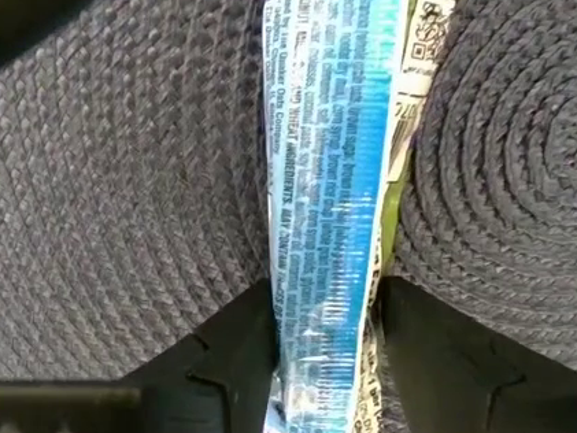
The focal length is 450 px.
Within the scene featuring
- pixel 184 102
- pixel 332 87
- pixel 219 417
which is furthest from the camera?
pixel 184 102

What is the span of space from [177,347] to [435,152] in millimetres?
69

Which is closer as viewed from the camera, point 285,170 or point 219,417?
point 219,417

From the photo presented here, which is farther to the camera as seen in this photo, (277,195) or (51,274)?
(51,274)

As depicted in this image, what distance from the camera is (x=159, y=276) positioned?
11.6 centimetres

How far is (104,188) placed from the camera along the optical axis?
108mm

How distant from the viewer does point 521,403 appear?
5.3cm

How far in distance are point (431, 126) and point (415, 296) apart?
0.123 feet

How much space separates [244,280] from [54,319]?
0.180 feet

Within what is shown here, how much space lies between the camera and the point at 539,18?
93 millimetres

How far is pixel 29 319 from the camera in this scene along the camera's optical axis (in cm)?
12.2

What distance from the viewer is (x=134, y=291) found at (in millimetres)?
118

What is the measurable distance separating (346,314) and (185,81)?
0.061 metres

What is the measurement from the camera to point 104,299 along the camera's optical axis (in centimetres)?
11.9

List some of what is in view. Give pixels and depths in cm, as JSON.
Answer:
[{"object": "granola bar", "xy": [322, 206], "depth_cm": 8.5}]

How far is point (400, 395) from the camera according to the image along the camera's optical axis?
0.303ft

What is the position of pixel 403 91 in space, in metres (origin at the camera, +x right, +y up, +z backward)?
(0.024, 0.026, -0.091)

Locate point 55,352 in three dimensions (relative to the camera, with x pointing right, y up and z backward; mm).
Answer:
(-66, -39, -126)
